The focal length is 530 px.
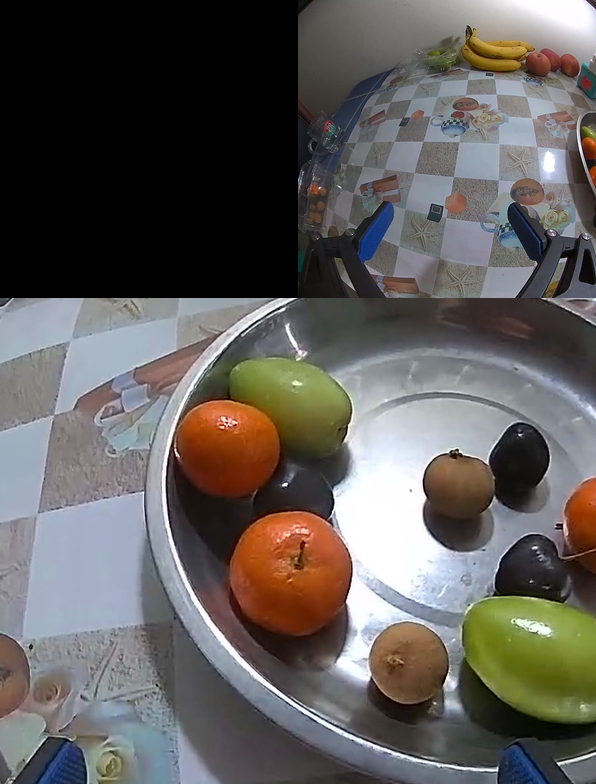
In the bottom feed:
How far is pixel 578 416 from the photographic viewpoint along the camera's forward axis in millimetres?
225

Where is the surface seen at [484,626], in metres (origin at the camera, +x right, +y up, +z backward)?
(0.058, -0.025, -0.154)

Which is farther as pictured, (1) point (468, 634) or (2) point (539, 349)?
(2) point (539, 349)

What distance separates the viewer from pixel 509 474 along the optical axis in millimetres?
197

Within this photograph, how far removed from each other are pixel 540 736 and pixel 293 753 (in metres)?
0.082

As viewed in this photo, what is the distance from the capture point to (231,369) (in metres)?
0.217

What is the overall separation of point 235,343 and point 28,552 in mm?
130

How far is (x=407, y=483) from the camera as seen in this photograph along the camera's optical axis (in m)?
0.213

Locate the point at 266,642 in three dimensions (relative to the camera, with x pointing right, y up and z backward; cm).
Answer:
(-1.0, -3.3, -17.0)

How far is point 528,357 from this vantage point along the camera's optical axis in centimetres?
23.9

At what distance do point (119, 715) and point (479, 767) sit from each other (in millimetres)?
124

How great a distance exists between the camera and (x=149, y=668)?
0.183 metres

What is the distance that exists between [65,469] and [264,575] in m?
0.134

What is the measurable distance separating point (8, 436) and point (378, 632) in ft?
0.714

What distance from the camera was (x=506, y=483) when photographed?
0.658 feet

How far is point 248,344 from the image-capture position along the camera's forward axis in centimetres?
22.4

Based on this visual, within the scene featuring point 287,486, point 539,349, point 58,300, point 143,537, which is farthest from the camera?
point 58,300

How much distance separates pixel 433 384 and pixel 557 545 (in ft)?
0.318

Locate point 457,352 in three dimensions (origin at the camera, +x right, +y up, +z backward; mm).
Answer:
(80, 97, -248)

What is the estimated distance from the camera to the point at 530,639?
14.4cm

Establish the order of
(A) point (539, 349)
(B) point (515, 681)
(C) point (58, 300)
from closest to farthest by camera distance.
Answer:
(B) point (515, 681) → (A) point (539, 349) → (C) point (58, 300)

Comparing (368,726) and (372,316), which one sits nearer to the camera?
(368,726)

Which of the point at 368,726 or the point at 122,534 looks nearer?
the point at 368,726
